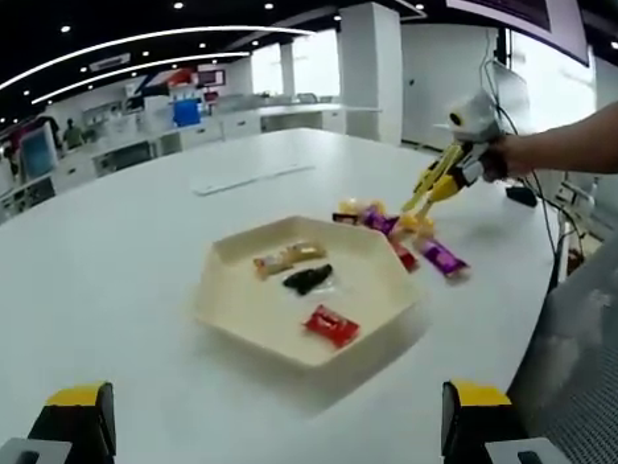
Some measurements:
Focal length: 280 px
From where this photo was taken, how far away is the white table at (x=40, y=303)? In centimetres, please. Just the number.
24.1
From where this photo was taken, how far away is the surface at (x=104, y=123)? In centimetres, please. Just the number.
174.3
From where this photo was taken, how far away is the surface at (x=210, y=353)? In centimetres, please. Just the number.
20.9
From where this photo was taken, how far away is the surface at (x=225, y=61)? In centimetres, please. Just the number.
558.7
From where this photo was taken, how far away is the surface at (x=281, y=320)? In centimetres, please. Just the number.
23.8
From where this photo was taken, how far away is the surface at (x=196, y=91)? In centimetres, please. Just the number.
467.0
